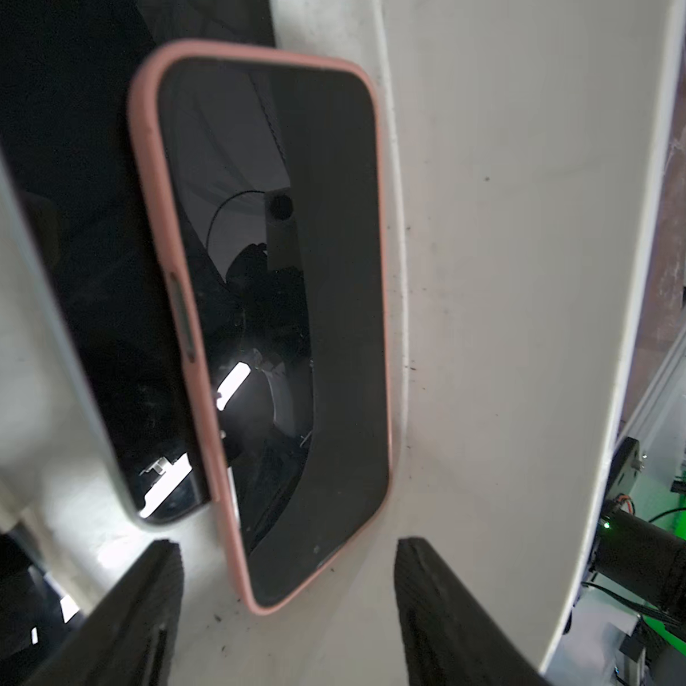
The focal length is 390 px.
State the up/down offset of the pink-cased phone from the gripper's pointing line in the gripper's own frame. Give it in millimetres. Format: JSON Count down as positive.
Answer:
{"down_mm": -87}
Is the pink-cased phone rightward of where the gripper currently is? Format: JSON
Answer:
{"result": false}
Quick check: fingertips to the pink-cased phone, along the approach axis, how far (millimetres)? Format: JSON
Answer:
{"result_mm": 25}
